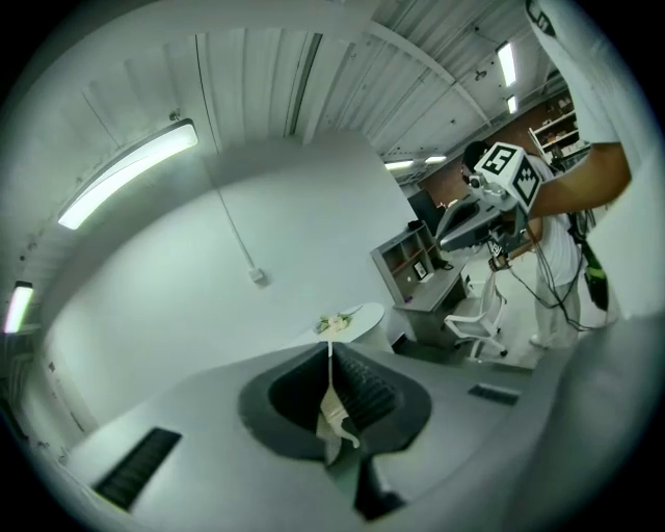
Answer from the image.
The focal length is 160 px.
1. At what distance from the camera does the point at (x=375, y=147) appear?
The depth is 2.52 meters.
2. How far does the point at (x=272, y=221) lie from the point of view of this shot?
1.23 meters or so.
3. How far from the point at (x=381, y=195) is the point at (x=406, y=128)?
Best guess: 1.98 meters.
4. Give me the depth of the point at (x=344, y=231).
It's 1.46 meters away.
